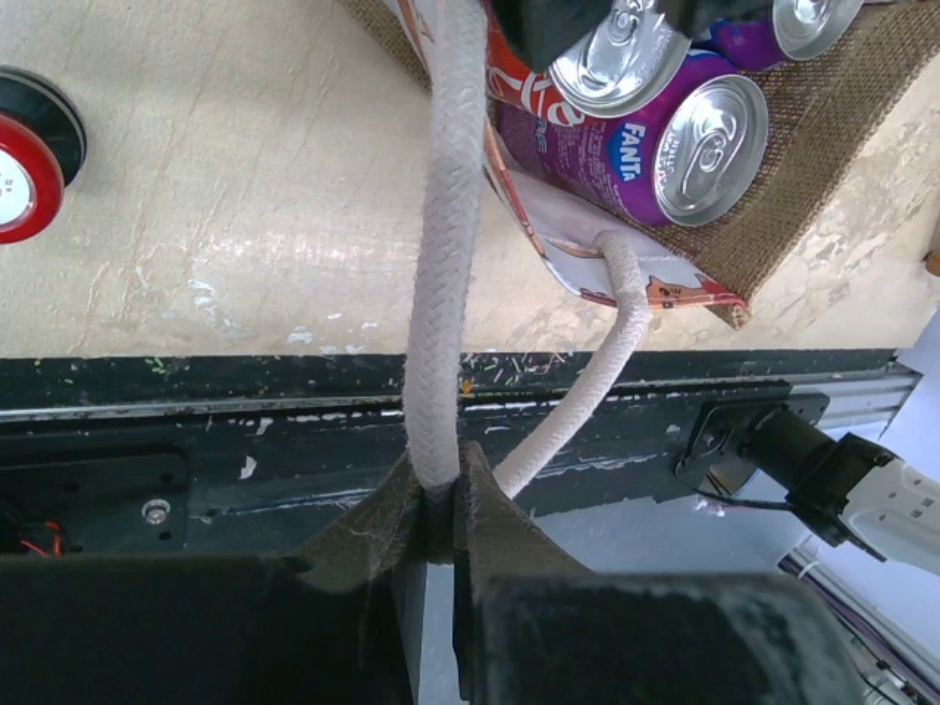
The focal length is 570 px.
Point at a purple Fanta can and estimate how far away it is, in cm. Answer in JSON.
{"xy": [677, 160], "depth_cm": 20.2}
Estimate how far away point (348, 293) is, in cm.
29.8
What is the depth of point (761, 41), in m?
0.198
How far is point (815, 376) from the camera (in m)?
0.595
